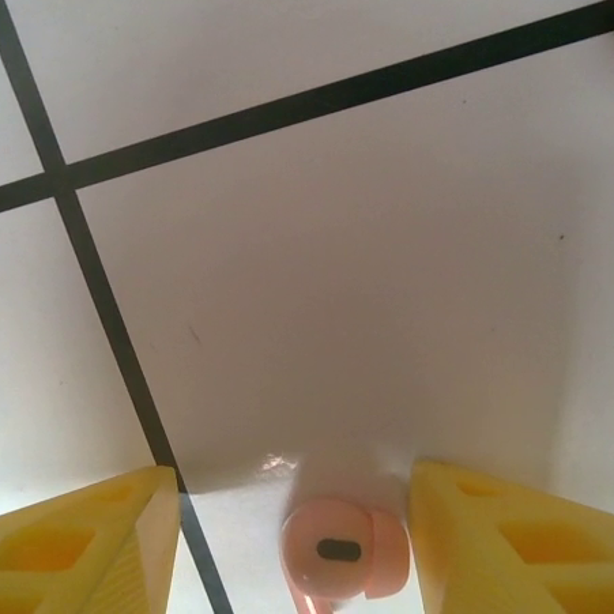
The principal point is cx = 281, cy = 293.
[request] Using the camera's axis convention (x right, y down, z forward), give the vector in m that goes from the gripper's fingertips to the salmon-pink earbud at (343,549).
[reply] [0.009, 0.009, -0.002]
